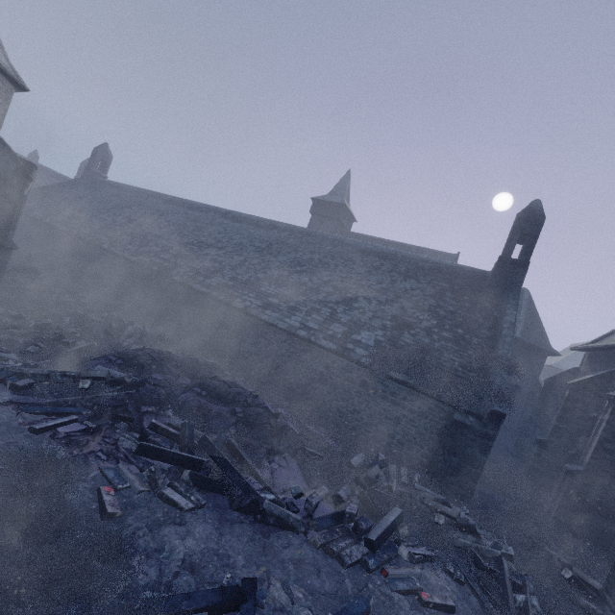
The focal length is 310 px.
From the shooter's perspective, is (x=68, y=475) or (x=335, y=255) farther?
(x=335, y=255)

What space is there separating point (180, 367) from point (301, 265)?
352 inches

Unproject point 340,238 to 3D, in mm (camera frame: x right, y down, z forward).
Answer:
(2163, -4483, 20062)

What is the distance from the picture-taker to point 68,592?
348 centimetres

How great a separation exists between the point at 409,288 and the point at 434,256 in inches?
635

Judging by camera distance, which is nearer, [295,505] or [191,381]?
[295,505]

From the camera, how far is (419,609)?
17.2ft

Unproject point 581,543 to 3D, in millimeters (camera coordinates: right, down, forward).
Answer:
(8378, 7204, 9391)

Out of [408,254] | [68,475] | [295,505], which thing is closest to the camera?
[68,475]

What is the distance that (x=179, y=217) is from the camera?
973 inches

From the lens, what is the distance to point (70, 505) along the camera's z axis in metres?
4.76

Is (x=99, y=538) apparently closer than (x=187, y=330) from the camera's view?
Yes

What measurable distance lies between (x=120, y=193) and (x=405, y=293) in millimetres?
29380

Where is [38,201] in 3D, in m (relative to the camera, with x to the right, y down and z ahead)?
(-25.33, -10.01, 29.00)

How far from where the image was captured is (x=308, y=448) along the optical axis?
28.4ft

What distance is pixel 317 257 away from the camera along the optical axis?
1823cm

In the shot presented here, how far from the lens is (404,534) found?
22.1 ft

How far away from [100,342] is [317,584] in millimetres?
9958

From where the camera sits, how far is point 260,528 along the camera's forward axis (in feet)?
18.9

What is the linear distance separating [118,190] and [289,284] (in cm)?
2554

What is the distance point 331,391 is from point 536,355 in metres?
19.5

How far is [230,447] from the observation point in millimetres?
7051

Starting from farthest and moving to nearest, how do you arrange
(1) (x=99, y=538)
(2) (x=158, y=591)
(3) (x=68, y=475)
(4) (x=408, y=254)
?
(4) (x=408, y=254) > (3) (x=68, y=475) > (1) (x=99, y=538) > (2) (x=158, y=591)
